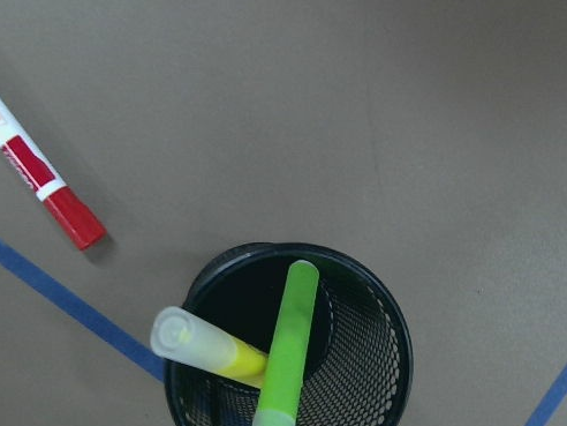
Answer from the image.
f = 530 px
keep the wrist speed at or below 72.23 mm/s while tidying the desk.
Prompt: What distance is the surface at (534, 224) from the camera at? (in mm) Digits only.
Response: 298

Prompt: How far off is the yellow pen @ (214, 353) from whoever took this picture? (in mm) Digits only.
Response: 167

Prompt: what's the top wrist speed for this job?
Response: 72.23 mm/s

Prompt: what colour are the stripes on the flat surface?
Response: blue

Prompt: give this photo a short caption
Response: mesh pen cup with a loose marker beside it

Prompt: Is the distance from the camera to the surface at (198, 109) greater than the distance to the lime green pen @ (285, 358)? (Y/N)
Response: Y

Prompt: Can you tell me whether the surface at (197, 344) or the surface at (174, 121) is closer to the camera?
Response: surface at (197, 344)

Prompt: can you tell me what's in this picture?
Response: a black mesh cup holding a green pen or marker and a yellow one with a whitish end, with a red and white marker lying nearby on a grey-brown surface marked with blue lines.

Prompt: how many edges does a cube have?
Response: 12 edges

